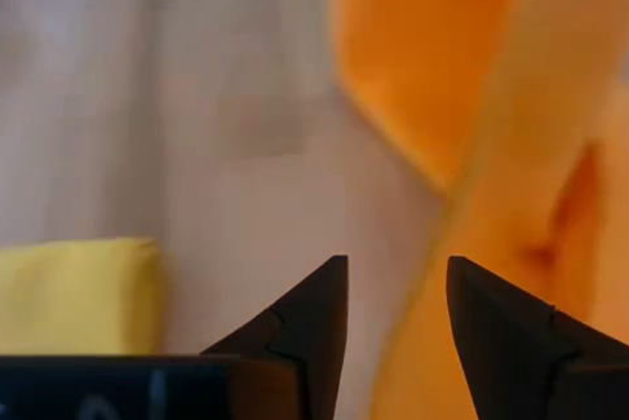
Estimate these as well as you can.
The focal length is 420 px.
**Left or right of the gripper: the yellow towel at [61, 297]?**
left

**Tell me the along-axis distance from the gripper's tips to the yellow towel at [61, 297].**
approximately 1.4 inches

